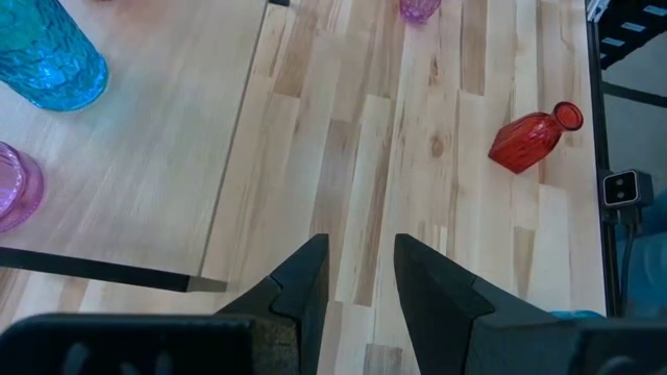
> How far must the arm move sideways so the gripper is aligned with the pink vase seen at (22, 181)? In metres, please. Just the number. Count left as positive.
0.222
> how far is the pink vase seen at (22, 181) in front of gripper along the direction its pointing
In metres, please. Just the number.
0.116
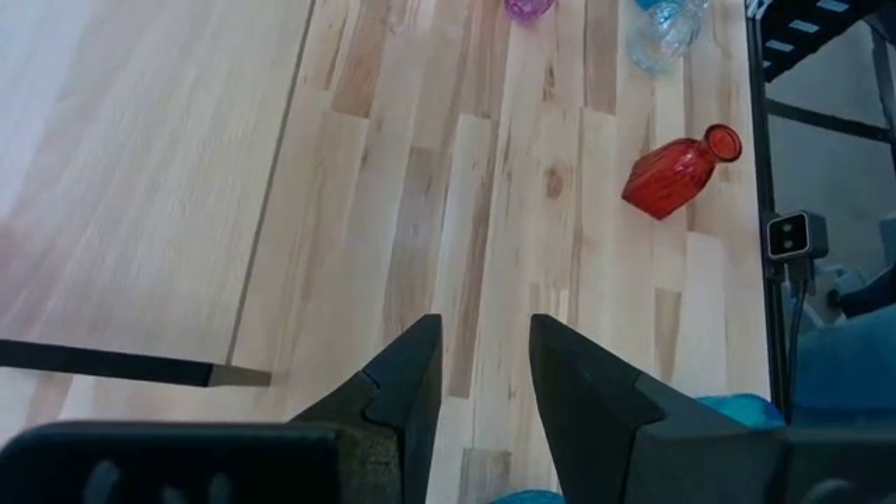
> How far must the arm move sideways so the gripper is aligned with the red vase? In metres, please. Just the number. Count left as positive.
-0.201
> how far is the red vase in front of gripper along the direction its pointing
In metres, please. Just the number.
0.343
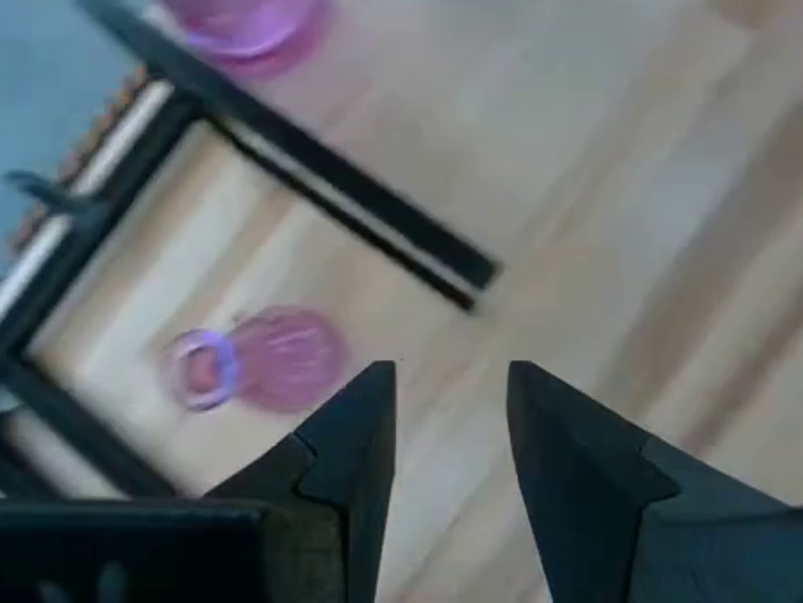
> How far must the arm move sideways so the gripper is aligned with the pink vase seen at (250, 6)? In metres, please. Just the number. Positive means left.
0.067
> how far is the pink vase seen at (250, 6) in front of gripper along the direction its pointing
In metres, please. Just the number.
0.134
